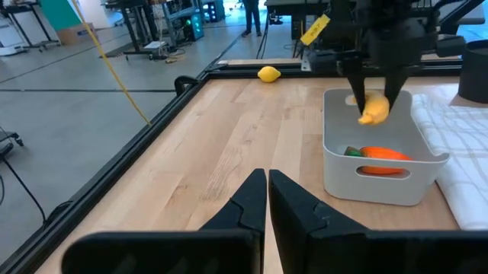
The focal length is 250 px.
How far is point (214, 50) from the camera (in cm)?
459.3
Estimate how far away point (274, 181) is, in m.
0.09
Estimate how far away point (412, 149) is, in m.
0.38
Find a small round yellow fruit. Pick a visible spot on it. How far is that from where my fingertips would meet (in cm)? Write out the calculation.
Where the fingertips would meet: at (268, 182), depth ≈ 11.0 cm
Small round yellow fruit: at (268, 73), depth ≈ 69.9 cm
Forward = object depth - fingertip depth = 69.9 - 11.0 = 58.9 cm
Right of the fingertips ≈ 5.4 cm
Down from the fingertips ≈ -20.7 cm
Straight-line distance = sqrt(forward^2 + right^2 + down^2) = sqrt(58.9^2 + 5.4^2 + (-20.7)^2) = 62.7 cm
